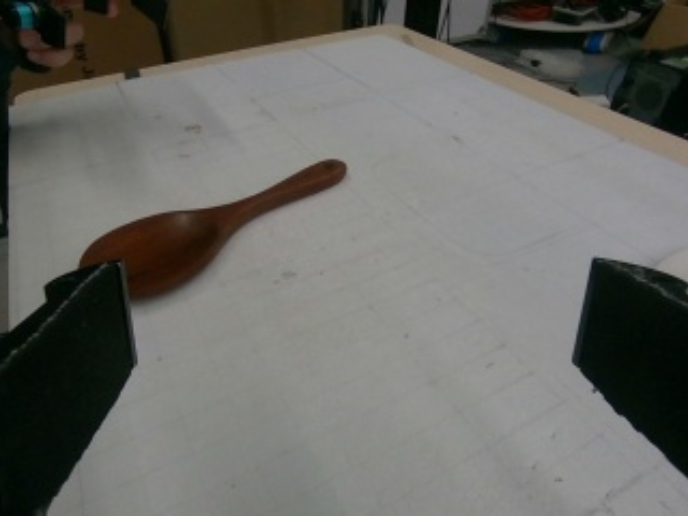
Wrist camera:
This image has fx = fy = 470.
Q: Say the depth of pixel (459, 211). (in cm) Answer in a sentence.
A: Along the camera's viewing axis, pixel (459, 211) is 34.9 cm out.
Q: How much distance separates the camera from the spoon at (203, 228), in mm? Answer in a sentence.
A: The distance between the lens and the spoon at (203, 228) is 309 mm.
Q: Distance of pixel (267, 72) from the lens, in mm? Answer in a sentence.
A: Pixel (267, 72) is at a depth of 574 mm.
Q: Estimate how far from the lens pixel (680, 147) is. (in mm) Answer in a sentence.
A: Along the camera's viewing axis, pixel (680, 147) is 433 mm out.
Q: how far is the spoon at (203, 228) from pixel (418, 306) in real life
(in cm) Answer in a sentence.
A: A straight line from pixel (418, 306) to the spoon at (203, 228) would be 14.9 cm long.
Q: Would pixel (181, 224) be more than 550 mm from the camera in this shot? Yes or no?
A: no
